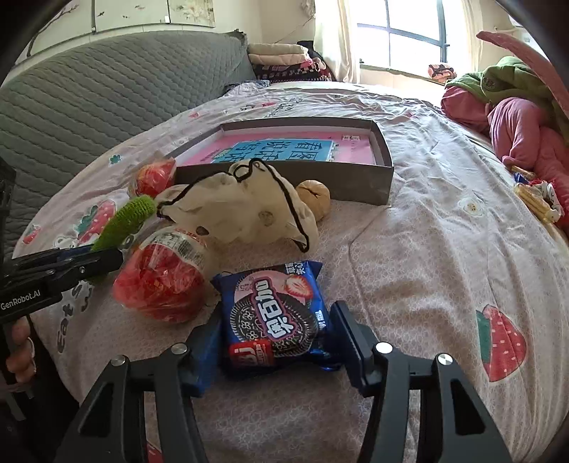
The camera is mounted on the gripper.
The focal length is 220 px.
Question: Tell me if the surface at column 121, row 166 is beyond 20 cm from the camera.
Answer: yes

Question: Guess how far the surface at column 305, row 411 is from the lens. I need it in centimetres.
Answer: approximately 8.2 cm

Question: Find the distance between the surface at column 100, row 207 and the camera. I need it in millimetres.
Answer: approximately 243 mm

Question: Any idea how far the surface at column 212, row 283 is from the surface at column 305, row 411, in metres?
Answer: approximately 0.085 m

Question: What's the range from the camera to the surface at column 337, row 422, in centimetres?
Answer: approximately 7.7 cm

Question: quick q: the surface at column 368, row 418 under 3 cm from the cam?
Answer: no

